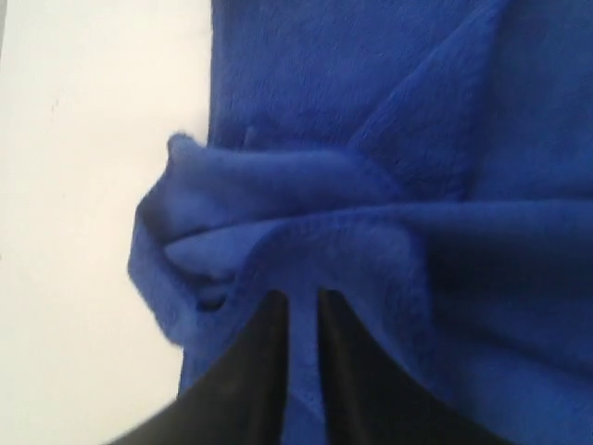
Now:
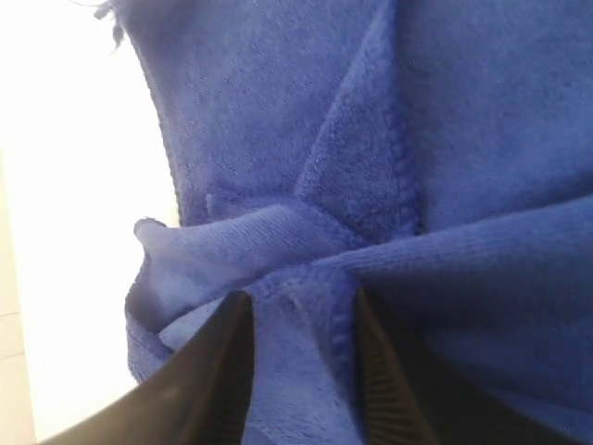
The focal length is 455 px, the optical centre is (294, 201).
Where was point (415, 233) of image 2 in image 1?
[460, 200]
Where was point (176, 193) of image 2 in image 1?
[211, 117]
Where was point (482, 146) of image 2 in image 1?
[543, 139]
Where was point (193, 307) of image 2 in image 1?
[209, 228]
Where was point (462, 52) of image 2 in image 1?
[549, 55]
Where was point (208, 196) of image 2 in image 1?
[250, 129]
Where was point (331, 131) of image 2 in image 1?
[406, 94]
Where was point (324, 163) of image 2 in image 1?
[388, 123]
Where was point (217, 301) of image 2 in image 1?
[243, 222]
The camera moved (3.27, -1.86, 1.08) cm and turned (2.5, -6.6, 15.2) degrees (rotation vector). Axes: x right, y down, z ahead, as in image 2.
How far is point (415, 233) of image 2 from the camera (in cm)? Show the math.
In image 1: (460, 200)
Lens distortion: small
Corrected for the turn = (460, 200) rotated by (-2.5, 6.6, -15.2) degrees = (518, 167)
Parallax in x = 518 − 415 = 103 px
Pixels from centre = 518 − 294 = 224 px
Depth = (focal length × move right − pixels from centre × move ahead) ÷ parallax = (455 × 3.27 − 224 × 1.08) ÷ 103 = (1487.85 − 241.92) ÷ 103 = 1245.93 ÷ 103 = 12.1 cm
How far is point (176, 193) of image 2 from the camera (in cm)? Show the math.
In image 1: (211, 117)
Lens distortion: small
Corrected for the turn = (211, 117) rotated by (-2.5, 6.6, -15.2) degrees = (248, 156)
Parallax in x = 248 − 176 = 72 px
Pixels from centre = 248 − 294 = -46 px
Depth = (focal length × move right − pixels from centre × move ahead) ÷ parallax = (455 × 3.27 − (-46) × 1.08) ÷ 72 = (1487.85 − (-49.68)) ÷ 72 = 1537.53 ÷ 72 = 21.4 cm
